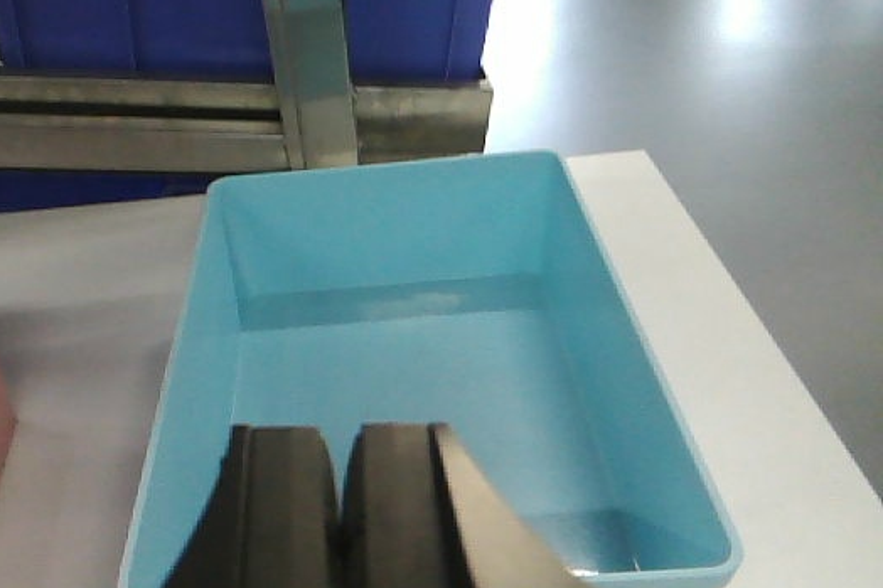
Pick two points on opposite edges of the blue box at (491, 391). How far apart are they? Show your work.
Physical span ≈ 24.3 cm
Edge pixels: (166, 372), (669, 402)
Span in the image = √((669 - 166)² + (402 - 372)²) = 504 px
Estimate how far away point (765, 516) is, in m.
0.447
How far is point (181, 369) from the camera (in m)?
0.438
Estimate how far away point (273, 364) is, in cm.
57.0
